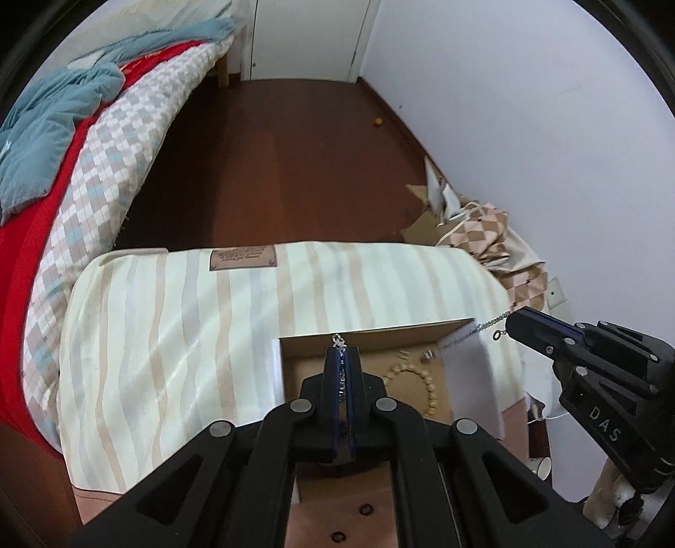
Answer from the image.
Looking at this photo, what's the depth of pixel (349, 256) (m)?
The depth is 0.294 m.
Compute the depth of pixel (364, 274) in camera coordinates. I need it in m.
The depth is 0.291 m.
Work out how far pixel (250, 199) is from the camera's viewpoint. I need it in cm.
It's roughly 88.6 cm from the lens.
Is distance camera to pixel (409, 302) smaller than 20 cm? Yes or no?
no
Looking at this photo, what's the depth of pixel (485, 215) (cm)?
Maybe 65.6 cm.
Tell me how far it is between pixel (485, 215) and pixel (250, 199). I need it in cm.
It comes to 80.3 cm.
